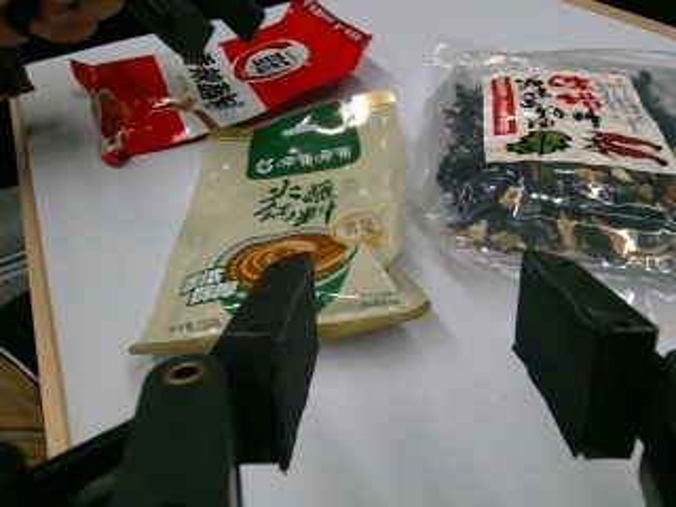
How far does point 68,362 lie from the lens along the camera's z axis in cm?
21.6

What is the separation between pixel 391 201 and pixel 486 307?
0.263ft

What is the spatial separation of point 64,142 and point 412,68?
0.893 ft

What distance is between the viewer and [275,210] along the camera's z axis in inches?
10.18

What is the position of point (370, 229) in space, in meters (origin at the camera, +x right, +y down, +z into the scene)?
(0.017, -0.012, 0.226)

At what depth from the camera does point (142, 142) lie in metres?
0.33

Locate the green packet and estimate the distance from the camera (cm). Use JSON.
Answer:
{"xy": [301, 212], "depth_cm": 25.2}

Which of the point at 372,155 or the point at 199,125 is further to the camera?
the point at 199,125

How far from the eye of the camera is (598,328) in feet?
0.22

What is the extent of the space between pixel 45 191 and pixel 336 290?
0.736ft

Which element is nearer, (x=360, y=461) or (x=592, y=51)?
(x=360, y=461)

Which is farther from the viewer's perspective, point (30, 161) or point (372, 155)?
point (30, 161)

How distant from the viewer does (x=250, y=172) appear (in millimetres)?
297

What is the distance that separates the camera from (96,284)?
0.811 feet

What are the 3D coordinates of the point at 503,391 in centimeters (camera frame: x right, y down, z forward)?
(6.7, 5.6, 17.8)

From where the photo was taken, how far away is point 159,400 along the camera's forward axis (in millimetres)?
64

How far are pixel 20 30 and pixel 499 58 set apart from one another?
324 millimetres

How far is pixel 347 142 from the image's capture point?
0.29 meters
